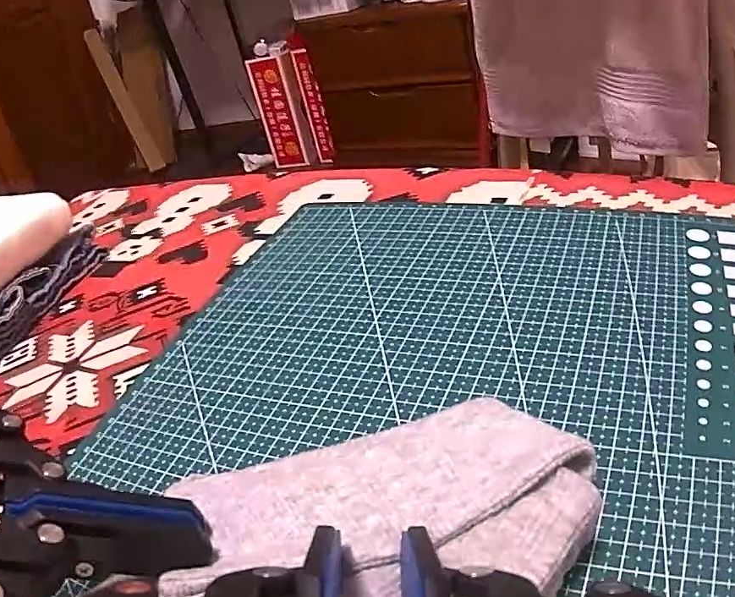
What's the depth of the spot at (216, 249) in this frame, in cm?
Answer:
41.4 centimetres
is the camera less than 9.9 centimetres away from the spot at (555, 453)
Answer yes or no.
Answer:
no
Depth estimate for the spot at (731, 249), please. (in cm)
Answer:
29.2 centimetres
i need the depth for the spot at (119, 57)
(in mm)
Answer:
2270 millimetres
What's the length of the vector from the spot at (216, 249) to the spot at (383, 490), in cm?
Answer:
28.9 centimetres
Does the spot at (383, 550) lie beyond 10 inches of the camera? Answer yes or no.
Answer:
no
